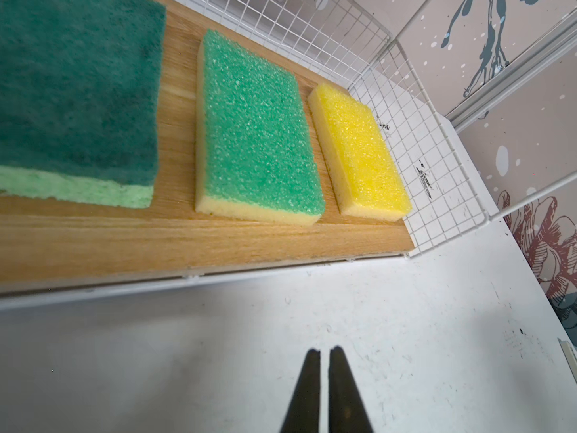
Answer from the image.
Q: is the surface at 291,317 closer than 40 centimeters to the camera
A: Yes.
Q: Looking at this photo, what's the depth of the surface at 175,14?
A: 20 centimeters.
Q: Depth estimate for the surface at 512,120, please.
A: 53 centimeters.
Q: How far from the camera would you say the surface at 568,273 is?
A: 44 centimeters.
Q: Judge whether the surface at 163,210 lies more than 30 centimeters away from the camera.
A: No.
